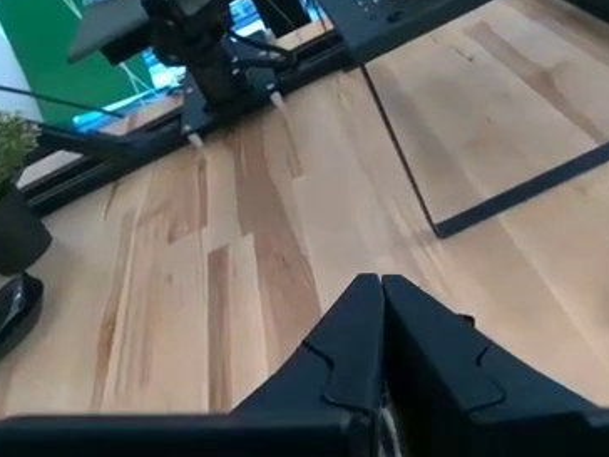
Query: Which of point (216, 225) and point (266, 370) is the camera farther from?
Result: point (216, 225)
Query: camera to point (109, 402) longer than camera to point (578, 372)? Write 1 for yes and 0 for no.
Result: 1
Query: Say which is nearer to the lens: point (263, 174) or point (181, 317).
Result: point (181, 317)
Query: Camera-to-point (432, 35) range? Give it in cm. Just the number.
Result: 57.7
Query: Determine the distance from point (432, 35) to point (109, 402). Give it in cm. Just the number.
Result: 46.9
